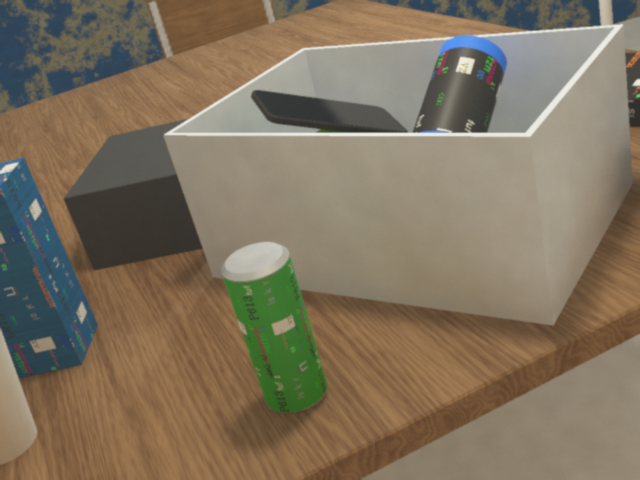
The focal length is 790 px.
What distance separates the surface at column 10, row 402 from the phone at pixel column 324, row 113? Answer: roughly 0.403 m
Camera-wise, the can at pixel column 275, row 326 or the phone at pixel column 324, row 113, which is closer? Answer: The can is nearer the lens.
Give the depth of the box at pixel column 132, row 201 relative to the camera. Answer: Estimated at 0.912 m.
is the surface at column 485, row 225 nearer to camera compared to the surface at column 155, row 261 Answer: yes
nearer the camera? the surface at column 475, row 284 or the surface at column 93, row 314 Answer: I'd say the surface at column 475, row 284.
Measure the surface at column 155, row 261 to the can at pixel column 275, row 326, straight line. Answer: 0.388 m or so.
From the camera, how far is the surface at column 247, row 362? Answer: 0.711 m.
